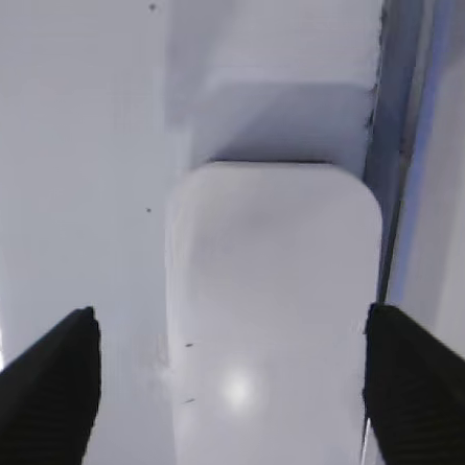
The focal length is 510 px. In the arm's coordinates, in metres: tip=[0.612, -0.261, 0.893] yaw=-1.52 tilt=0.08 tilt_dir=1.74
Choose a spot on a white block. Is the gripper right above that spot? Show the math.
White block: pixel (272, 324)
Spot straight below the gripper: (237, 264)
Error right in the image ≈ 0.011 m
Error up in the image ≈ -0.021 m
Image right, in the arm's axes = (cos(yaw), sin(yaw)) = (cos(-1.52), sin(-1.52)) = (0.051, -0.999)
Image up, in the arm's axes = (-sin(yaw), cos(yaw)) = (0.999, 0.051)
Move = error right × image right + error up × image up = 0.011 × (0.051, -0.999) + (-0.021) × (0.999, 0.051) = (-0.020, -0.012) m
Target = tip + move = (0.612, -0.261) + (-0.020, -0.012) = (0.592, -0.273) m
Distance to move = √((-0.020)² + (-0.012)²) = 0.023 m
Lined up (within 0.02 m)? 0.023 ≥ 0.02, so no
